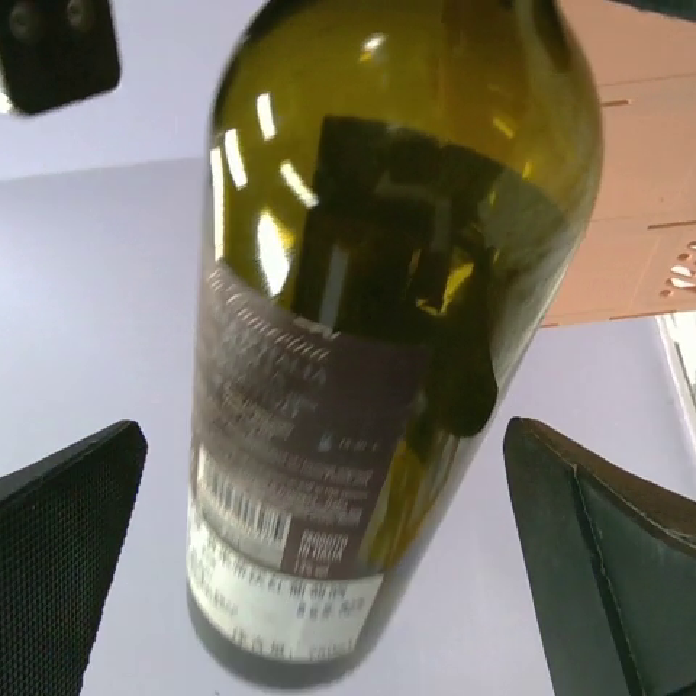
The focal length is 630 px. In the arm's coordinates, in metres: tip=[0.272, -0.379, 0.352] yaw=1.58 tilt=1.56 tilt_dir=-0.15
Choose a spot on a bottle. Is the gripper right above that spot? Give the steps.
Bottle: pixel (405, 112)
Spot straight below the gripper: (322, 435)
Error right in the image ≈ -0.077 m (measured in the arm's xy plane; from this camera angle, the point appears right of the landing spot)
Error up in the image ≈ 0.008 m
Image right, in the arm's axes = (cos(yaw), sin(yaw)) = (cos(1.58), sin(1.58)) = (-0.009, 1.000)
Image up, in the arm's axes = (-sin(yaw), cos(yaw)) = (-1.000, -0.009)
Move = error right * image right + error up * image up = -0.077 * (-0.009, 1.000) + 0.008 * (-1.000, -0.009) = (-0.007, -0.077) m
Goal = tip + move = (0.272, -0.379) + (-0.007, -0.077) = (0.265, -0.456) m
Length of the move = sqrt((-0.007)^2 + (-0.077)^2) = 0.077 m
Lined up (within 0.02 m)? 0.077 >= 0.02, so no
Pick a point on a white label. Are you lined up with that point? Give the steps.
White label: pixel (290, 616)
Spot straight below the gripper: (322, 435)
Error right in the image ≈ 0.051 m (measured in the arm's xy plane; from this camera angle, the point appears left of the landing spot)
Error up in the image ≈ 0.019 m (measured in the arm's xy plane; from this camera angle, the point appears below the landing spot)
Image right, in the arm's axes = (cos(yaw), sin(yaw)) = (cos(1.58), sin(1.58)) = (-0.009, 1.000)
Image up, in the arm's axes = (-sin(yaw), cos(yaw)) = (-1.000, -0.009)
Move = error right * image right + error up * image up = 0.051 * (-0.009, 1.000) + 0.019 * (-1.000, -0.009) = (-0.019, 0.051) m
Goal = tip + move = (0.272, -0.379) + (-0.019, 0.051) = (0.253, -0.328) m
Length of the move = sqrt((-0.019)^2 + 0.051^2) = 0.054 m
Lined up (within 0.02 m)? 0.054 >= 0.02, so no
